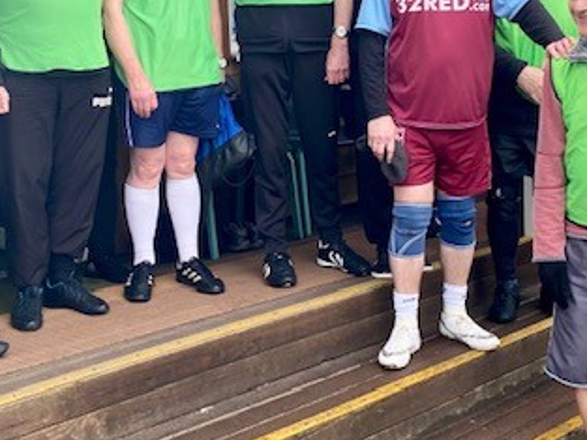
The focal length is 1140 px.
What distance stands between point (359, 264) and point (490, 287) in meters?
0.59

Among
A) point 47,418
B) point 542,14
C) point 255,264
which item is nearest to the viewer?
point 47,418

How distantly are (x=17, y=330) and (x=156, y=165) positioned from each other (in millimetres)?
723

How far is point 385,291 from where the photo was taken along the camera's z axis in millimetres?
3968

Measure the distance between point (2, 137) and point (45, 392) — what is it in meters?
0.87

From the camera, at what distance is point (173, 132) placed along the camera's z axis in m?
3.83

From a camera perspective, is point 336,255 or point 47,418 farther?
point 336,255

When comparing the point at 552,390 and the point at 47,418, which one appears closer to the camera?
the point at 47,418

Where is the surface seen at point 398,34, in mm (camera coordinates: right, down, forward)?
(336, -595, 3625)

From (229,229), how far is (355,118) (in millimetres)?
932

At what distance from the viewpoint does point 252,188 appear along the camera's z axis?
505 cm

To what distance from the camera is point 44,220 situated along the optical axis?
3.49 m

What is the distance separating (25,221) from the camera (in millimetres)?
3431

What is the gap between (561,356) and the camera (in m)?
3.19

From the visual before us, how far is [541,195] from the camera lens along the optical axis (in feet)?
10.3

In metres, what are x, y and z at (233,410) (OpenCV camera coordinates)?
(-0.18, 0.56, 3.37)

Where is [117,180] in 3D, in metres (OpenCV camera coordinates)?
(-0.72, -0.16, 4.62)

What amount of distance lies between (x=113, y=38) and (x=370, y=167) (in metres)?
1.05

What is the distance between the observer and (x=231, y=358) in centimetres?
343

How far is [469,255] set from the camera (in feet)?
12.6

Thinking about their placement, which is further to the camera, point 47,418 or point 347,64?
point 347,64

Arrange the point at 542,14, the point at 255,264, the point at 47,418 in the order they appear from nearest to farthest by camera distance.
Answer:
the point at 47,418, the point at 542,14, the point at 255,264

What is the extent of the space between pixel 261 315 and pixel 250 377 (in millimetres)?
219
